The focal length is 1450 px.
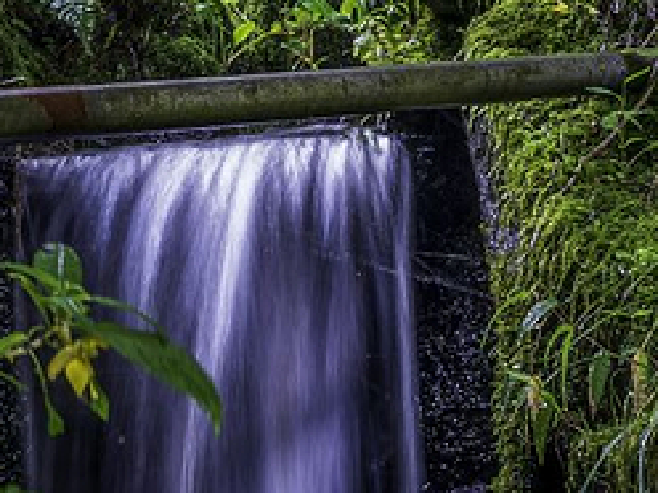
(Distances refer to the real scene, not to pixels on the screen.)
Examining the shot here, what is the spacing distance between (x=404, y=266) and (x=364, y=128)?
1.92 ft

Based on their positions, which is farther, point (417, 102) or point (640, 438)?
point (417, 102)

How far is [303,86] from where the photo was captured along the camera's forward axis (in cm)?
382

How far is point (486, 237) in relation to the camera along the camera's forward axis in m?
4.33

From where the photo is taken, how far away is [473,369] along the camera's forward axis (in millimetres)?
4324

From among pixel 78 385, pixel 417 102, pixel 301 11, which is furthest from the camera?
pixel 301 11

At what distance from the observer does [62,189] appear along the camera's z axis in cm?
501

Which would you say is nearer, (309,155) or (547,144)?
(547,144)

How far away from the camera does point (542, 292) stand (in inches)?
150

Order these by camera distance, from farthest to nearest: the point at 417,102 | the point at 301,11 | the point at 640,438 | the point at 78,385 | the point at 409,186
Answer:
the point at 301,11
the point at 409,186
the point at 417,102
the point at 640,438
the point at 78,385

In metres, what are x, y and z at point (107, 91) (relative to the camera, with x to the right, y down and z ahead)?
(-0.56, -0.39, 3.66)

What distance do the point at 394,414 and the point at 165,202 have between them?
113 cm

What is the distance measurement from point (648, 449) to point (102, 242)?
2.33 m

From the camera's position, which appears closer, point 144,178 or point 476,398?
point 476,398

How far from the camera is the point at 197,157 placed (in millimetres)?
5167

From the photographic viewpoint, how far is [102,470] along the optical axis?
15.1ft

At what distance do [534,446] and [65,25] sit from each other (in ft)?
9.81

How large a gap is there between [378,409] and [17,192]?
1.47m

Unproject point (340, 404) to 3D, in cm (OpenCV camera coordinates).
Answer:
(4, 49, 454)

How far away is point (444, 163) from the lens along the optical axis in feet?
15.4

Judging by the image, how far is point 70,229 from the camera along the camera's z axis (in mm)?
4933

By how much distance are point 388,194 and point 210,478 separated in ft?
3.52

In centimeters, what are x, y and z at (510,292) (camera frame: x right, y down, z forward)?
(50, 13, 400)
